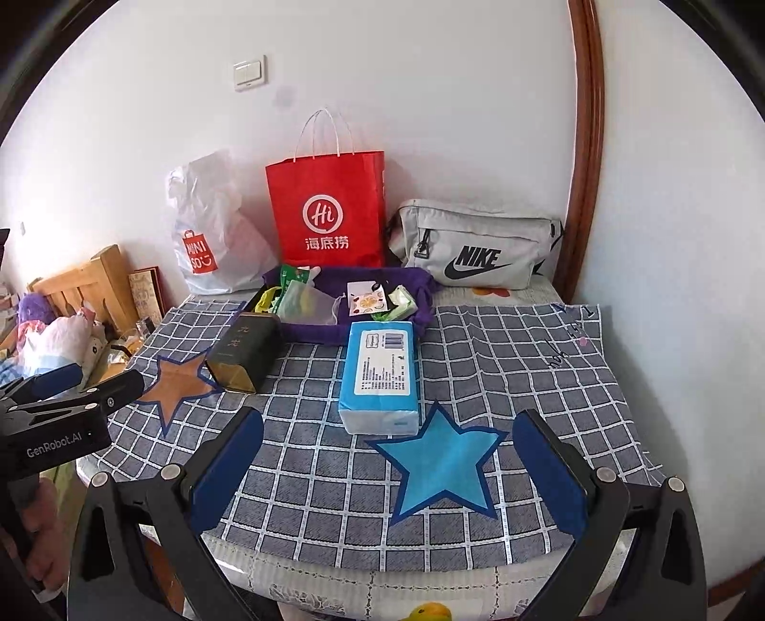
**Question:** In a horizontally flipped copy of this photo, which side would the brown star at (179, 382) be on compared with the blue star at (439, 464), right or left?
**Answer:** right

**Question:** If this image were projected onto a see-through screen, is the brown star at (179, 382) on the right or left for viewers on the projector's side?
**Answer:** left

